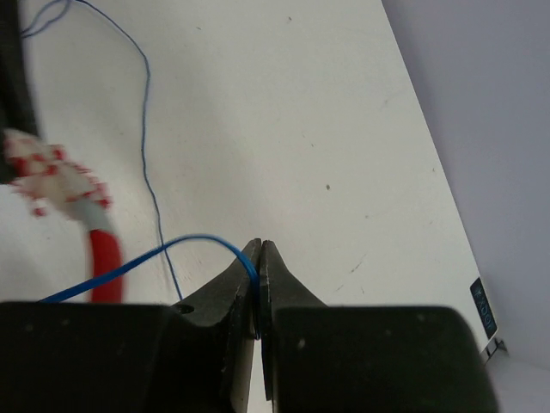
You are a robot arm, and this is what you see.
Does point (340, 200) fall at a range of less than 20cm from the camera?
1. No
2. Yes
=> 1
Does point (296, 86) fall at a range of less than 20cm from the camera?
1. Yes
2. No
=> 2
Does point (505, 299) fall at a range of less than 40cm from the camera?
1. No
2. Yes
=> 1
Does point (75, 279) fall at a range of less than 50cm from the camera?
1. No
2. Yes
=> 2
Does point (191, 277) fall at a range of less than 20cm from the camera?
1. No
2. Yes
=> 1
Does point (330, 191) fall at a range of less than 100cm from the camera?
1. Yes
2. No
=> 1
